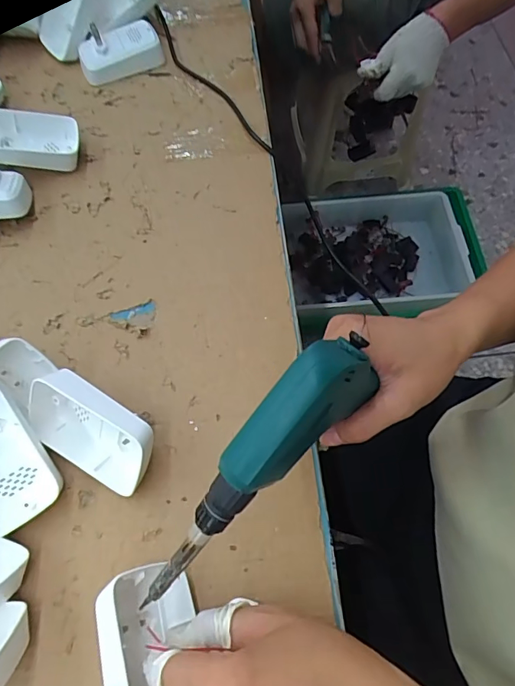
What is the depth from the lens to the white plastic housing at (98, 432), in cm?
32.1
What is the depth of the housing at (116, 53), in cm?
51.3
